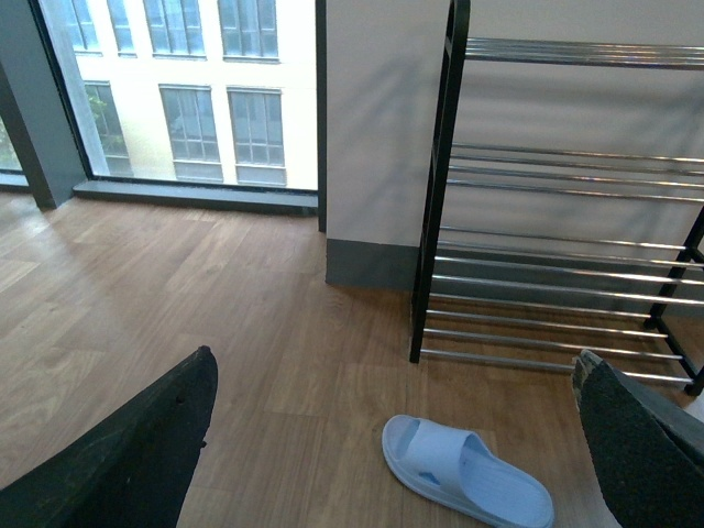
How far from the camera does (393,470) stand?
61.4 cm

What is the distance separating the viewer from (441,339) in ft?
2.839

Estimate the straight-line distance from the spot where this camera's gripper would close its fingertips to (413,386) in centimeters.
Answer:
69.5

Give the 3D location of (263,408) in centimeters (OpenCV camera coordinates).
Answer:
(-14.5, 22.8, 72.2)

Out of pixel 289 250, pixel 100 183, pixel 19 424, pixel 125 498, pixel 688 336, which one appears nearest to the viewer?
pixel 125 498

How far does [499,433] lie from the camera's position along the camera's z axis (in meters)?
0.687

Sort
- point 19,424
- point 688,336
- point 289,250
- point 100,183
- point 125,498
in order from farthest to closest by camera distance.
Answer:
point 100,183, point 289,250, point 688,336, point 19,424, point 125,498

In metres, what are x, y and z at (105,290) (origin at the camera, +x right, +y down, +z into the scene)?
(-0.575, 0.048, 1.019)

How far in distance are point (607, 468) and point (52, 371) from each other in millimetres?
944

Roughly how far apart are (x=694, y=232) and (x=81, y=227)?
1519mm

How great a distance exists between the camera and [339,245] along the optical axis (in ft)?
3.132

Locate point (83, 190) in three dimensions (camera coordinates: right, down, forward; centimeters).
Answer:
(-90.4, -26.8, 146.7)

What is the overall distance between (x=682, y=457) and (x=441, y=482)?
1.905 ft

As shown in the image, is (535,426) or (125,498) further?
(535,426)

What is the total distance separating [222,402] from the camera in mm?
735

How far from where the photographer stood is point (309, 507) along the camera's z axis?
58.7 cm

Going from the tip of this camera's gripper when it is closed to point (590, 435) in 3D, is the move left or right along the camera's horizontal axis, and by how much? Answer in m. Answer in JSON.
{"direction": "right", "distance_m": 0.041}

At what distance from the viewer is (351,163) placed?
32.99 inches

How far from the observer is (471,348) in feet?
2.775

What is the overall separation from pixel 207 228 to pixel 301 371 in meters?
0.671

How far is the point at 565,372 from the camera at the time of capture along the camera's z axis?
0.790 metres

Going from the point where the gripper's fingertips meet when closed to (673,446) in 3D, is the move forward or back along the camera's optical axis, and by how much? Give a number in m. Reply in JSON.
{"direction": "back", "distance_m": 0.032}

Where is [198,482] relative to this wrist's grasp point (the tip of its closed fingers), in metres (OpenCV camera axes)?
(-0.225, 0.278, 0.513)

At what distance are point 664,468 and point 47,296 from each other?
3.932 ft

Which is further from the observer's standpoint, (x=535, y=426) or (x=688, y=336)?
(x=688, y=336)

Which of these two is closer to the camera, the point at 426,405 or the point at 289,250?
the point at 426,405

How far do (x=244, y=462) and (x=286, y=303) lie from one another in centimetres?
39.0
